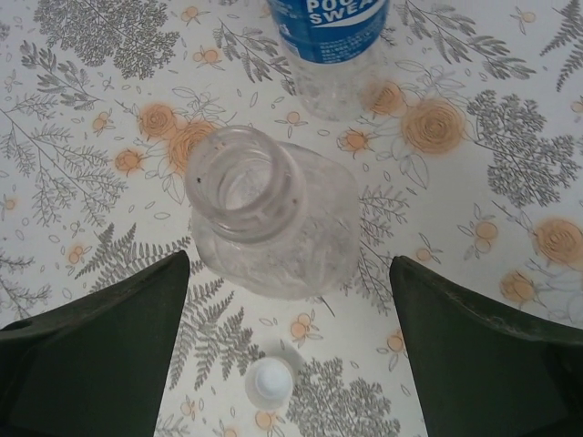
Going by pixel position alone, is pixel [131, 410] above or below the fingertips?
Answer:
Below.
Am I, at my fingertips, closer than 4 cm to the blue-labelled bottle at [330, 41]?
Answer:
No.
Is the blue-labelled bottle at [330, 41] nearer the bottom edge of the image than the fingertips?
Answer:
No.
